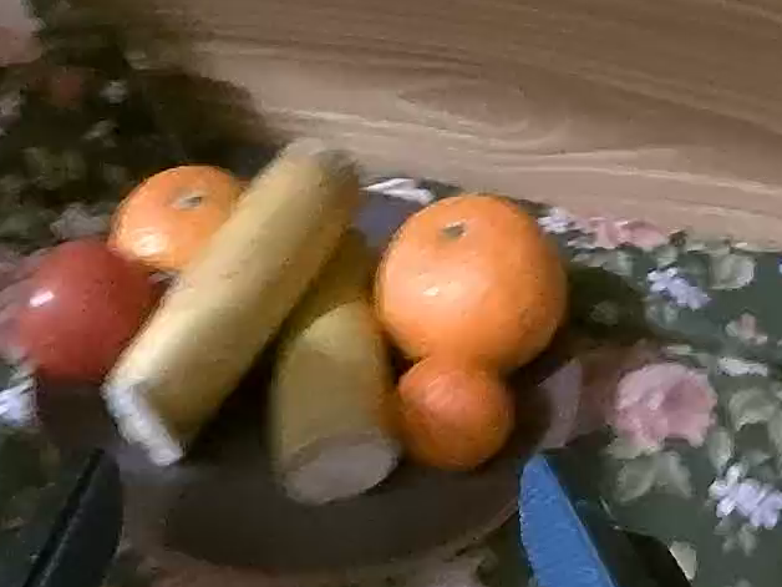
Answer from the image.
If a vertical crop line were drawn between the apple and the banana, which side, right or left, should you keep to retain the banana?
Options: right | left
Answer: right
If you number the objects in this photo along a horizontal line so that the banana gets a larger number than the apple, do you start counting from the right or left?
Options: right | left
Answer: left
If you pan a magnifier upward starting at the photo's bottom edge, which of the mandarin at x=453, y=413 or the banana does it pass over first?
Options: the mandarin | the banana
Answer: the mandarin
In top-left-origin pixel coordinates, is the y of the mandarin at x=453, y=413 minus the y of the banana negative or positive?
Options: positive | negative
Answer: positive
